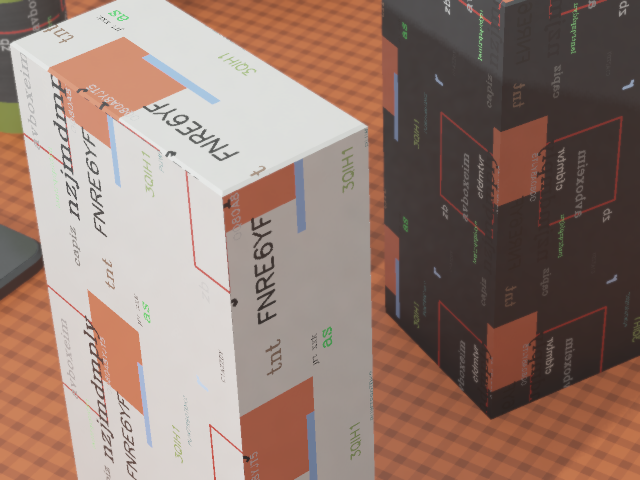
Operator: Is the spot at (381, 203) nearer the camera than the spot at (566, 36), or is it the reverse?
Robot: the spot at (566, 36)
Operator: How far does the spot at (534, 152) lie from the point of view of this shot? Roughly is fine.
Robot: 527 millimetres
Operator: In the actual world, the spot at (102, 32) is how far from the spot at (381, 203)? Roughly is fine.
Robot: 257 millimetres
Operator: Distance of the spot at (563, 14) from the lens? Roughly is fine.
Robot: 503 millimetres
